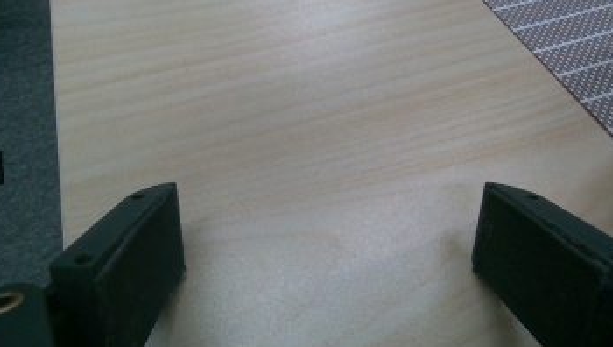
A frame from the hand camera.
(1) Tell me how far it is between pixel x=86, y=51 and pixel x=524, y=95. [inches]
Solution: Roughly 6.3 in.
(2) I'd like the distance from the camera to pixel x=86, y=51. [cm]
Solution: Roughly 13.9 cm.
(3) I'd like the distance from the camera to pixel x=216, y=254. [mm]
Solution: Roughly 102 mm.
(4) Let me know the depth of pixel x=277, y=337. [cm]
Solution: Roughly 9.2 cm.
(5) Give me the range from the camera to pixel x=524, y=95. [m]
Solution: Roughly 0.135 m.
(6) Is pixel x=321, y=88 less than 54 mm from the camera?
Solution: No.
